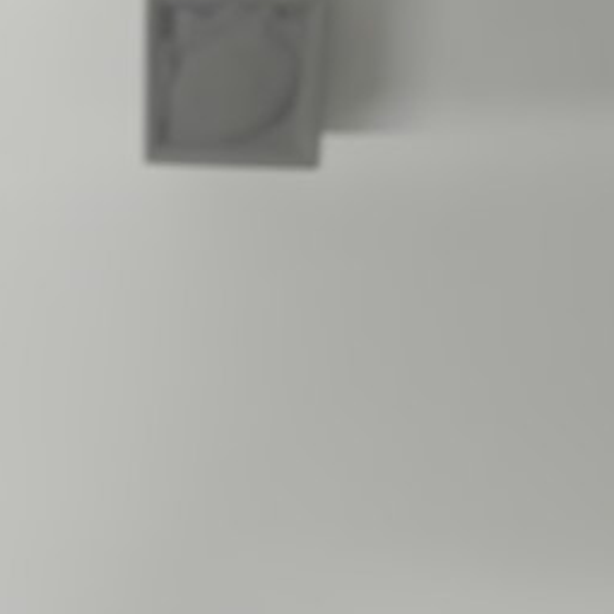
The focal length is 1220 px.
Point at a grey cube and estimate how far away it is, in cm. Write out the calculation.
Position in the image: (237, 37)
Opposite edges: (148, 64), (324, 70)
Size in the image = sqrt((324 - 148)**2 + (70 - 64)**2) = 176 px
Physical size ~ 5.2 cm
Depth = focal length * physical size / size in the image = 1220 * 5.2 / 176 = 36.0 cm
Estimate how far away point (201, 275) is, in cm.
43.0
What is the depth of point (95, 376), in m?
0.44
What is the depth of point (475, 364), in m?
0.44
